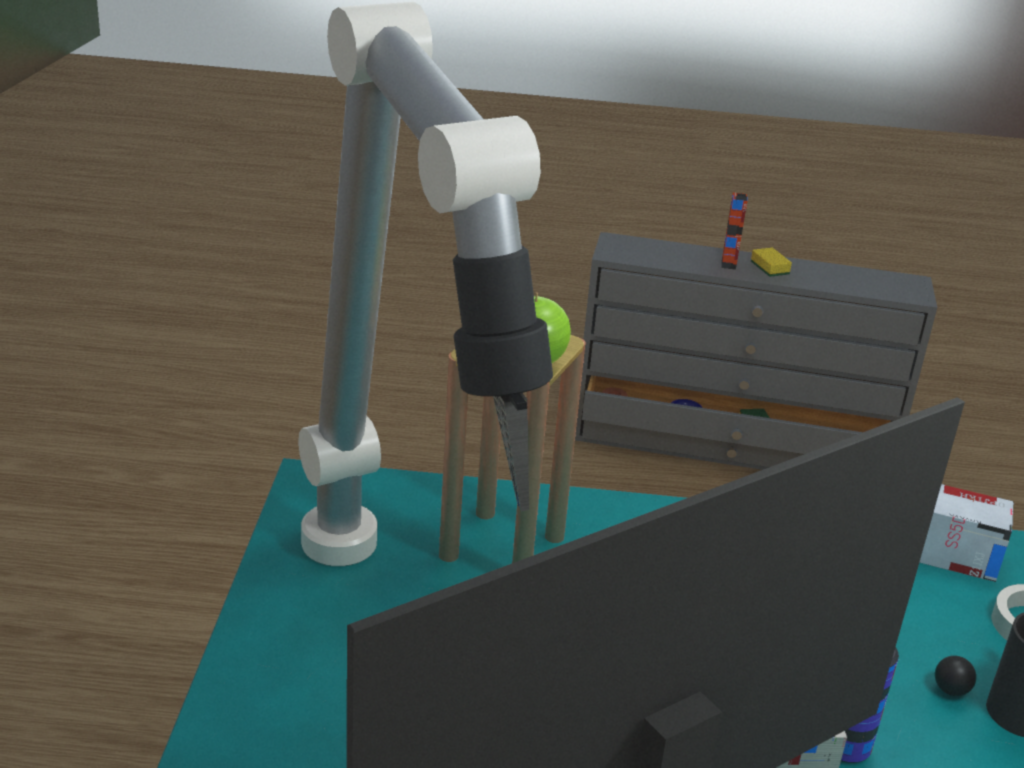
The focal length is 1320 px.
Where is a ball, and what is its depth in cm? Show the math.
Location: (955, 675)
Opposite edges: (935, 675), (976, 675)
Size in pixels = 976 - 935 = 41 px
Actual size ≈ 4.2 cm
Distance from the camera = focal length · actual size / size in pixels = 1320 · 4.2 / 41 = 135.2 cm
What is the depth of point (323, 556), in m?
1.529
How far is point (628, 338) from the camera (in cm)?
325.9
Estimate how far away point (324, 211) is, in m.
4.619
